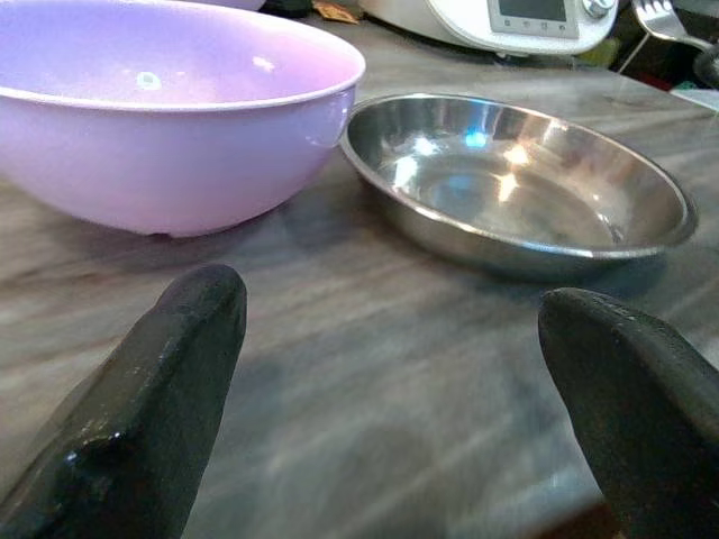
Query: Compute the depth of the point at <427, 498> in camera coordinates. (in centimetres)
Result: About 11.3 cm.
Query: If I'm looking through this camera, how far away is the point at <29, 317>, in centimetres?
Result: 13.7 cm.
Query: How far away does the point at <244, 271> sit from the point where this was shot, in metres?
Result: Maybe 0.167 m.
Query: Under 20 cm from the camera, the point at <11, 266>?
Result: Yes.
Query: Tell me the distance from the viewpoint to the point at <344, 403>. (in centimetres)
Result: 13.0 cm from the camera.
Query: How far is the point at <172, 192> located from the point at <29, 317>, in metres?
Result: Around 0.059 m, point to point.
